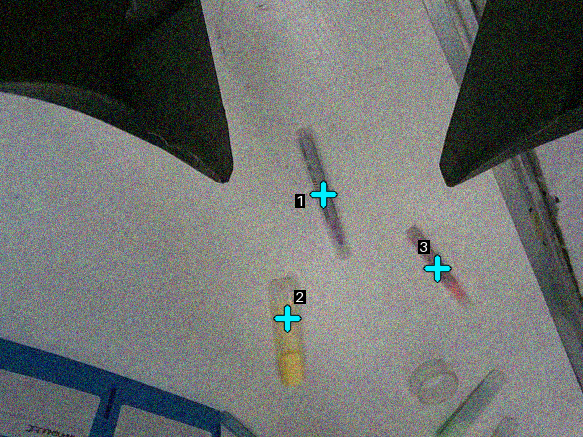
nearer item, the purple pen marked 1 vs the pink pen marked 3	The purple pen
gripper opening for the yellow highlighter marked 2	2.5cm
